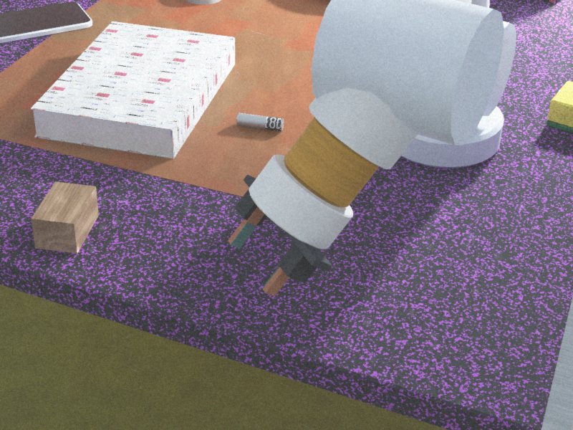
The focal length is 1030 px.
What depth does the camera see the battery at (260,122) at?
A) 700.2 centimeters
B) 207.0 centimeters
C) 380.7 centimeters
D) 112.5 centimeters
D) 112.5 centimeters
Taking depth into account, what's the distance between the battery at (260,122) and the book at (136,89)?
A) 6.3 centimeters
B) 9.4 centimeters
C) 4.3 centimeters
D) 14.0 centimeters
D) 14.0 centimeters
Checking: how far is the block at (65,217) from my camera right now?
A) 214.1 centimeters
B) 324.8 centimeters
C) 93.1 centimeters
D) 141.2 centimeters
C) 93.1 centimeters
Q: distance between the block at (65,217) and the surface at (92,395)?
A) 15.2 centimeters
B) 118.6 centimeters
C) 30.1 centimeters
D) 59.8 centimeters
B) 118.6 centimeters
